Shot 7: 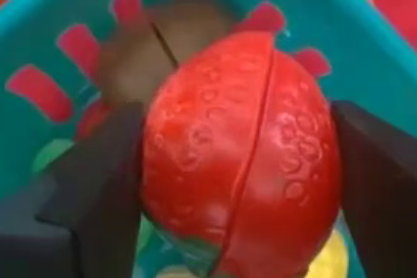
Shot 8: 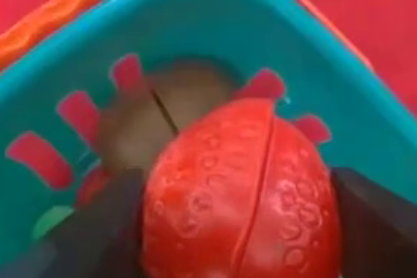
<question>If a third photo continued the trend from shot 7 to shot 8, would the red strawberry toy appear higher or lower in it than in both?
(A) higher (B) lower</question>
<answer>(B)</answer>
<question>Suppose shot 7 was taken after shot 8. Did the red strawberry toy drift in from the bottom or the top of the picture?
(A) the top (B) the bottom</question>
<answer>(B)</answer>
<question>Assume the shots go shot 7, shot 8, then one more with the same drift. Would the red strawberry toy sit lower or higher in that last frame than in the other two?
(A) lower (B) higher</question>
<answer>(A)</answer>
